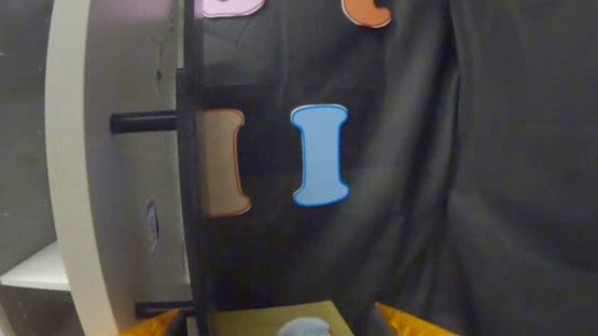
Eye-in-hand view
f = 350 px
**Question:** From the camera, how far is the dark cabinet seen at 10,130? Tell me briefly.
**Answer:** Roughly 0.509 metres.

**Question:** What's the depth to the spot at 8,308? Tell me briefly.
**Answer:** Roughly 0.416 metres.

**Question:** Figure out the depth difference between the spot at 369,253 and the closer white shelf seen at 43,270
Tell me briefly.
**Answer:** Close to 0.656 metres.

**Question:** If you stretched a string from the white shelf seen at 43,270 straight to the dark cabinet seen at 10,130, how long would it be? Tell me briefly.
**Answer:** Approximately 0.314 metres.

